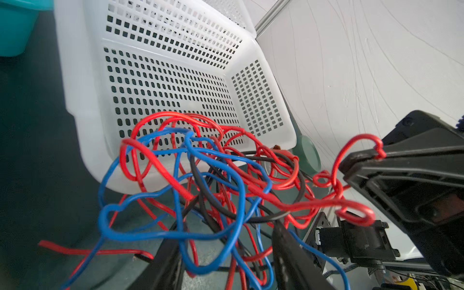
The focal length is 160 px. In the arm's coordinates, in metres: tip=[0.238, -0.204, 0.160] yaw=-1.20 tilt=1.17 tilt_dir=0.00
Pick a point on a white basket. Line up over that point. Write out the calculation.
White basket: pixel (141, 50)
Where the gripper would land: (143, 243)
Offset right in the picture ≈ -0.078 m
Offset up in the picture ≈ 0.260 m
Picture right, in the arm's axes = (cos(yaw), sin(yaw)) = (cos(-1.20), sin(-1.20)) = (0.362, -0.932)
Picture up, in the arm's axes = (-sin(yaw), cos(yaw)) = (0.932, 0.362)
Move = offset right * picture right + offset up * picture up = -0.078 * (0.362, -0.932) + 0.260 * (0.932, 0.362) = (0.214, 0.167) m
New position = tip + move = (0.238, -0.204) + (0.214, 0.167) = (0.452, -0.037) m
Length of the move = sqrt(0.214^2 + 0.167^2) = 0.271 m
Lined up before the move (within 0.02 m)? 0.271 >= 0.02, so no
